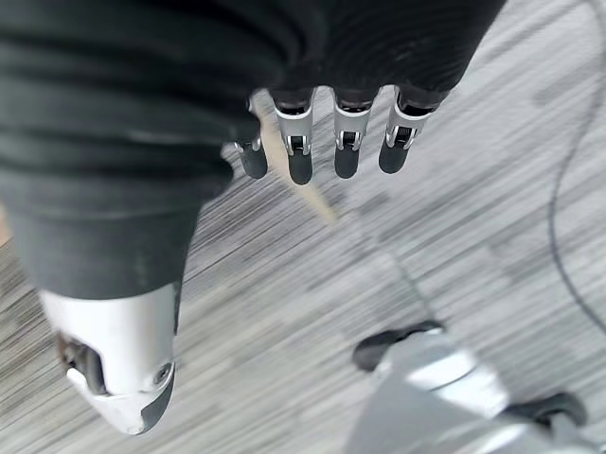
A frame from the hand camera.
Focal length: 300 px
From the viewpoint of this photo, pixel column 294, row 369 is 62.8 cm away.
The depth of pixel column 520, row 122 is 53.2 cm.
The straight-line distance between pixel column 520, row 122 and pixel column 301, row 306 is 53.1 cm.
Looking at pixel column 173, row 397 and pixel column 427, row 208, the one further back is pixel column 173, row 397.
